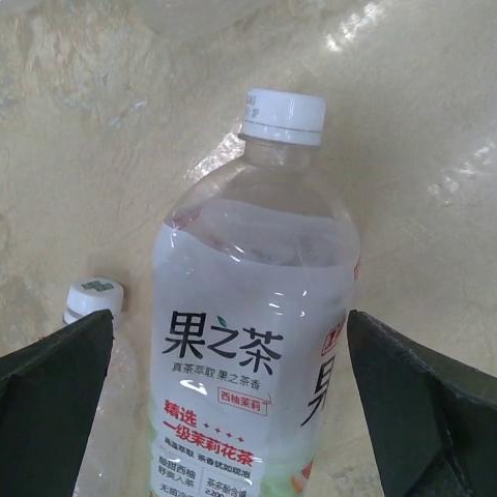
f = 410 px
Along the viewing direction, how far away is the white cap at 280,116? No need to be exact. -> 14 cm
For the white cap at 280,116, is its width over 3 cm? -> No
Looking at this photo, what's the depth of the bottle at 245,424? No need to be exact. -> 15 cm
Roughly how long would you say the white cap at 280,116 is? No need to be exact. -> 3 cm
